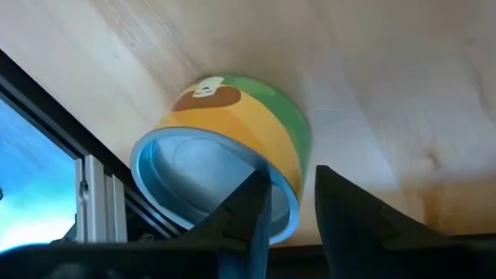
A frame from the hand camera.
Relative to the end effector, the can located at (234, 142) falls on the left.
